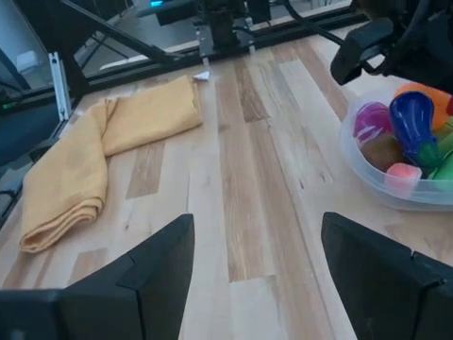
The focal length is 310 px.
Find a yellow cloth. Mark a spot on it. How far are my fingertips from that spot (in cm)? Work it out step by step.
Where the fingertips would meet: at (259, 224), depth ~ 10.9 cm
Yellow cloth: at (125, 123), depth ~ 55.2 cm
Ahead = object depth - fingertip depth = 55.2 - 10.9 = 44.3 cm
Right of the fingertips ~ -19.9 cm
Down from the fingertips ~ -10.6 cm
Straight-line distance = sqrt(ahead**2 + right**2 + down**2) = sqrt(44.3**2 + (-19.9)**2 + (-10.6)**2) = 49.7 cm
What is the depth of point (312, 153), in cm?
39.4
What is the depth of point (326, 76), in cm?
53.3
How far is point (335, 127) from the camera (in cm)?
42.4
